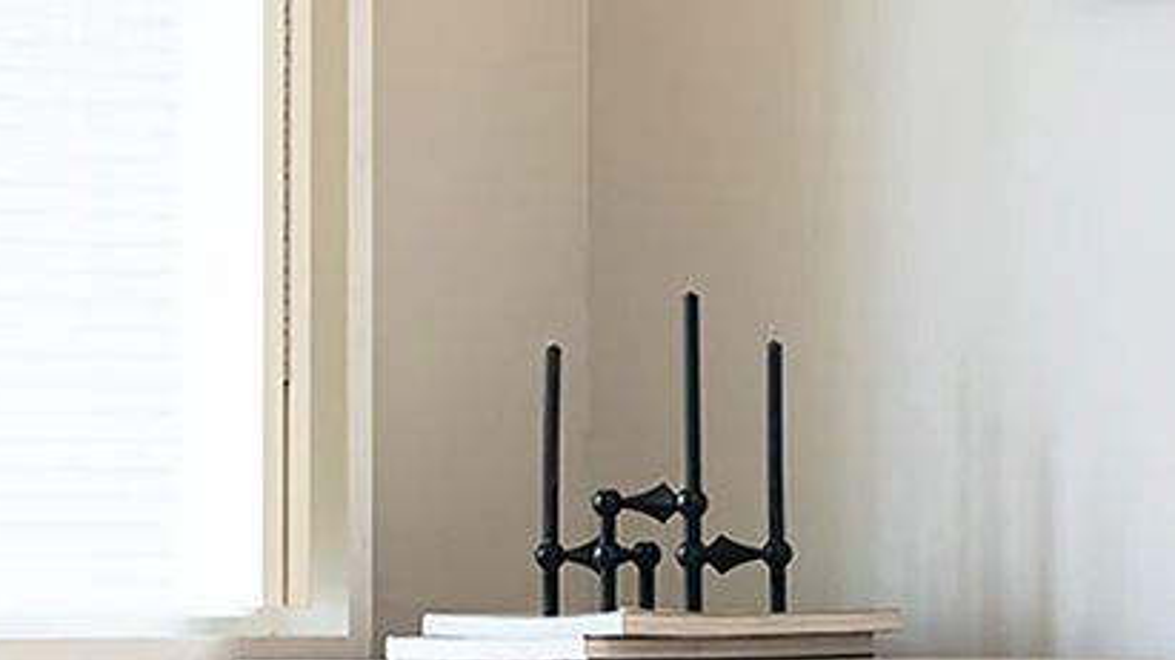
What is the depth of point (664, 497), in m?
5.764
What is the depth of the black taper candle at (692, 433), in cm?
574.7
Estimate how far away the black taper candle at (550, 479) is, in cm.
582.8
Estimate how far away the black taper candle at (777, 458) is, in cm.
573.8
